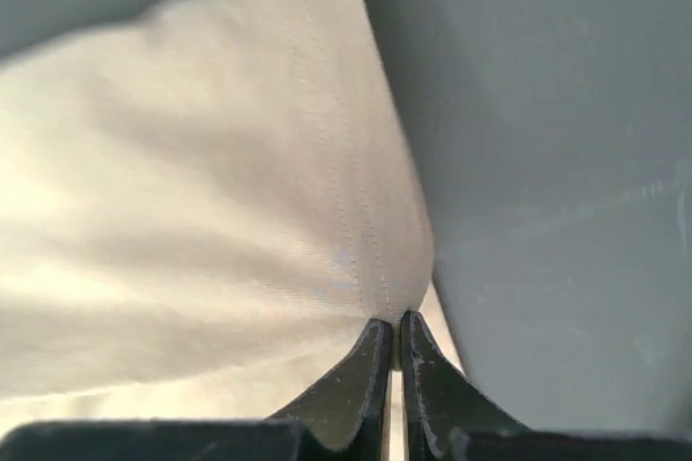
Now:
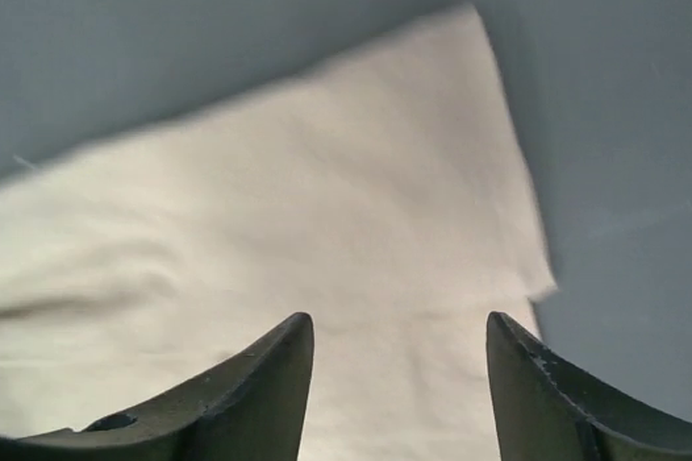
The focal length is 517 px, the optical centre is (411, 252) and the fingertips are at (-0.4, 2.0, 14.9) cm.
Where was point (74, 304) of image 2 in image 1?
out of view
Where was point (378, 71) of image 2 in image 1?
[211, 13]
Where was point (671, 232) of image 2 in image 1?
[607, 228]
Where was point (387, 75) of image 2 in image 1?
[222, 18]
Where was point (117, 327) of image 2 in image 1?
out of view
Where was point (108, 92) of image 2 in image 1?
out of view
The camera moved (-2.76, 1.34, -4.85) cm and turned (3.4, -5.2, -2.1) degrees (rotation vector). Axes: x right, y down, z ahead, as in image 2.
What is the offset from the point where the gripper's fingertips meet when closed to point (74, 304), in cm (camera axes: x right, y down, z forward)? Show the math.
In image 1: out of view, so can't triangulate
Estimated depth ≈ 30.4 cm
Right of the camera ≈ -20.1 cm
Down from the camera ≈ 3.1 cm
Offset = (right, down, depth) - fingertips = (-20.1, 3.1, 30.4) - (-0.4, 2.0, 14.9) = (-19.7, 1.1, 15.5) cm
Between the fingers? no
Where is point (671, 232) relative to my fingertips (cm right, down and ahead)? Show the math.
In image 1: (607, 228)
Lens distortion: small
With the camera's turn undone = (607, 228) rotated by (-3.4, 5.2, 2.1) degrees = (663, 267)
Shift in y = 267 - 232 = 35 px
Pixels from centre = 267 - 252 = 15 px
Depth = (focal length × move down - pixels from centre × move ahead) / shift = (517 × 1.34 - 15 × (-4.85)) / 35 = (692.78 - (-72.75)) / 35 = 765.53 / 35 = 21.9 cm
Right of the camera = (x - centre x) × depth / focal length = (671 - 411) × 21.9 / 517 = 11.0 cm
Down from the camera = (y - centre y) × depth / focal length = (232 - 252) × 21.9 / 517 = -0.8 cm
Offset = (right, down, depth) - fingertips = (11.0, -0.8, 21.9) - (-0.4, 2.0, 14.9) = (11.4, -2.8, 7.0) cm
Between the fingers? no
